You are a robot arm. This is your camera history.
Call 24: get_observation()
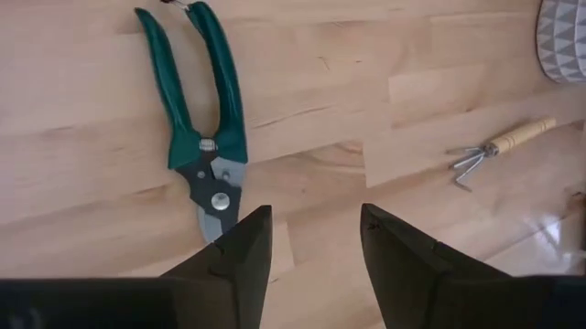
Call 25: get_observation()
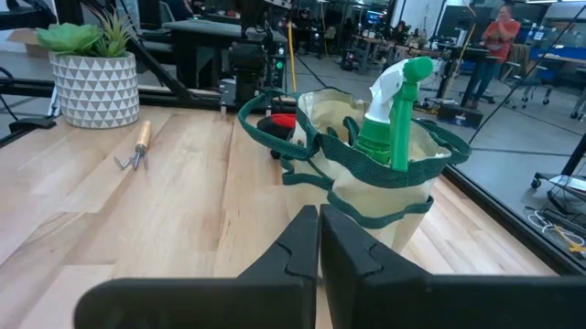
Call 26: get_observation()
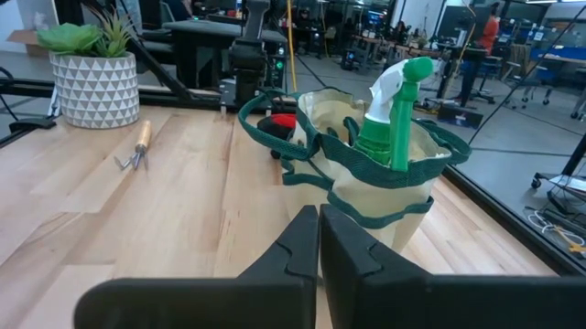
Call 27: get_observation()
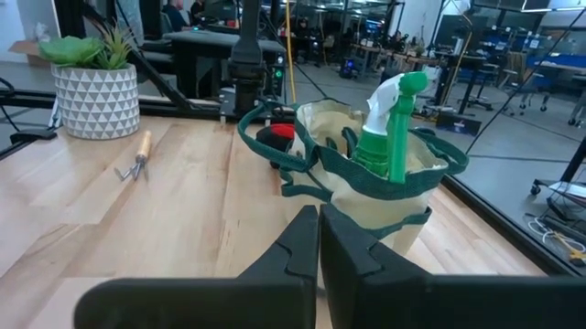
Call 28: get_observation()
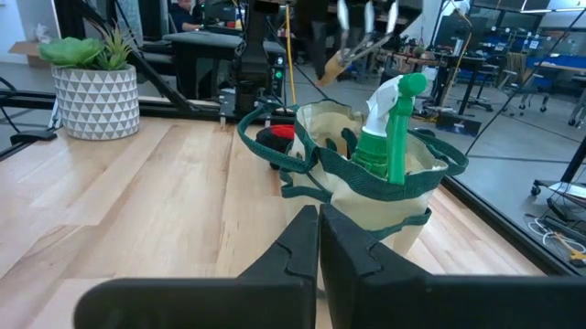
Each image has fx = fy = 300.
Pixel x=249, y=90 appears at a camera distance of 698 mm.
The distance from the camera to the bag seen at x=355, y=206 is 236 mm.
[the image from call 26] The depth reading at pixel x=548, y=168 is 2999 mm.
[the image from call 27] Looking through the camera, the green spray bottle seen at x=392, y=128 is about 218 mm away.
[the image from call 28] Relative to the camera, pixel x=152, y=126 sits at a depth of 644 mm.
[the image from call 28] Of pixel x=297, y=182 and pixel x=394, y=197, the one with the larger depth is pixel x=297, y=182.
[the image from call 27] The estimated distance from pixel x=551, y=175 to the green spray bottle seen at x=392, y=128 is 3786 mm.
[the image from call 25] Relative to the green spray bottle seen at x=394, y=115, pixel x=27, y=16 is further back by 543 mm.
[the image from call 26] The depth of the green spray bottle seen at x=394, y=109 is 211 mm.
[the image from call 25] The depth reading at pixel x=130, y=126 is 569 mm.
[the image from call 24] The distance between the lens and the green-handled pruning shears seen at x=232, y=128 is 183 mm.
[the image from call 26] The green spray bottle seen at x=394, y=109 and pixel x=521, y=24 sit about 6617 mm from each other.
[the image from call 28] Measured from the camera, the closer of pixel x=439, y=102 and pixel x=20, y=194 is pixel x=20, y=194.
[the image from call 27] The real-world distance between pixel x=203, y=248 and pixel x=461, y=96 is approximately 5460 mm.
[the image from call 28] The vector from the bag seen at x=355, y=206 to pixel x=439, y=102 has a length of 5018 mm.
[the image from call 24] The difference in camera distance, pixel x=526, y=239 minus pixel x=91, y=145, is 214 mm.
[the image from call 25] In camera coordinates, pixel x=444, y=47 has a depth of 4233 mm.
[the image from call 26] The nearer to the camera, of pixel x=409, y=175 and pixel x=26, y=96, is pixel x=409, y=175.
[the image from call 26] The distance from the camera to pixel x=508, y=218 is 419 mm.
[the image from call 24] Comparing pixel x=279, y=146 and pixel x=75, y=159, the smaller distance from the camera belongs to pixel x=75, y=159.
